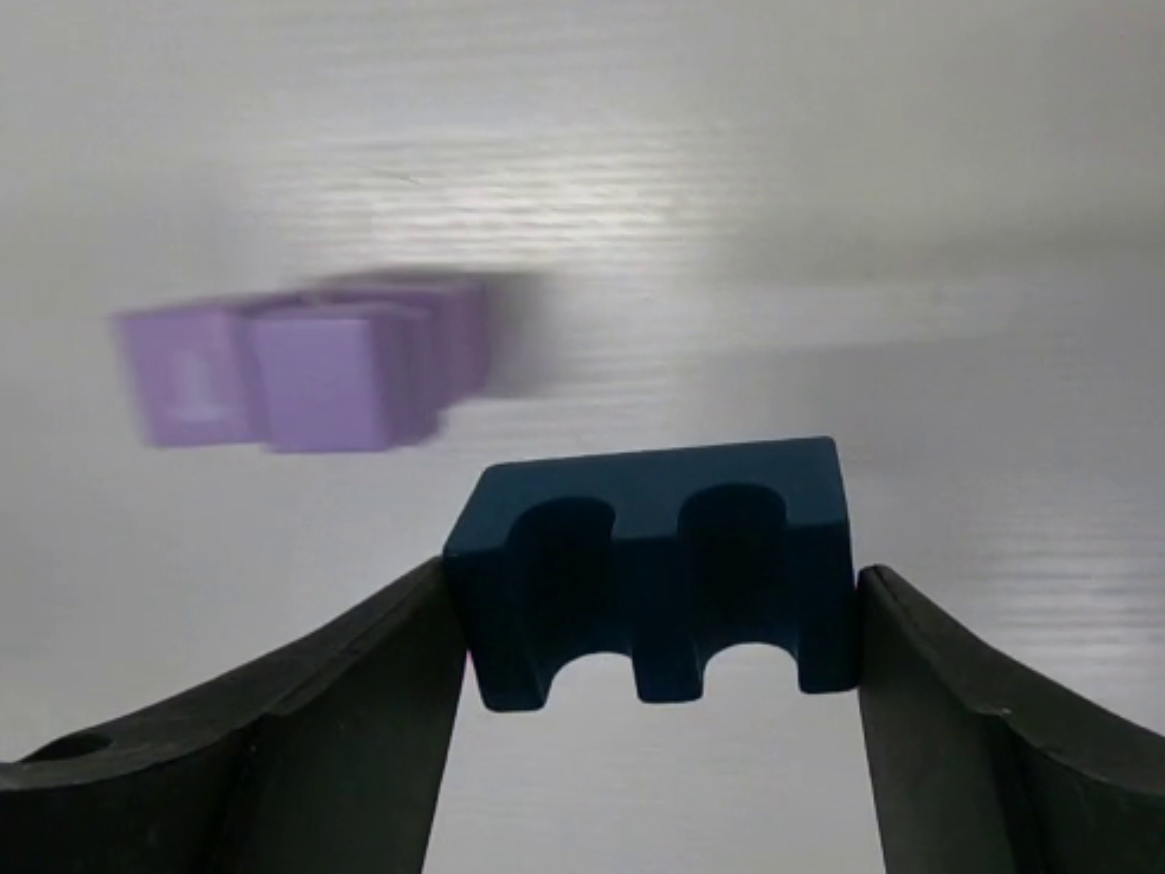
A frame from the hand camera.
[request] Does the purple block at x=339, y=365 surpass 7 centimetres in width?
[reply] No.
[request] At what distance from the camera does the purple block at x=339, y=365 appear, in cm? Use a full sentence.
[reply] The purple block at x=339, y=365 appears at a camera distance of 19 centimetres.
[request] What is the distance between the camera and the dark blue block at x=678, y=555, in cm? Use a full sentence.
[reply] The camera sees the dark blue block at x=678, y=555 at a depth of 13 centimetres.
